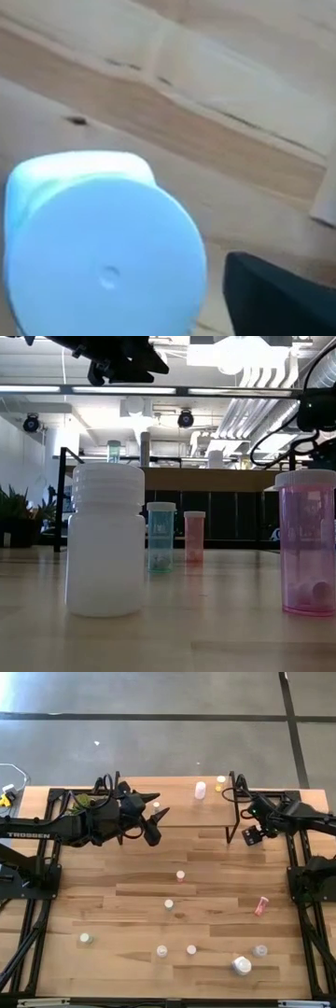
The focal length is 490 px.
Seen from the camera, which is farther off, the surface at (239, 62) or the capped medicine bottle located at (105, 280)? The surface at (239, 62)
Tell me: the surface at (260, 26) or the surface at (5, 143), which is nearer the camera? The surface at (5, 143)
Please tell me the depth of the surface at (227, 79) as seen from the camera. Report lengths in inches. Approx. 8.1 inches
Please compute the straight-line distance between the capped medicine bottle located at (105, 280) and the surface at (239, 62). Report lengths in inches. Approx. 5.5 inches
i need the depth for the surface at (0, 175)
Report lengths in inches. Approx. 6.8 inches
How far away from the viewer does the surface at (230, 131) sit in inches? Approx. 8.1 inches
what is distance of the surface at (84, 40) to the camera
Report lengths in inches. Approx. 7.3 inches
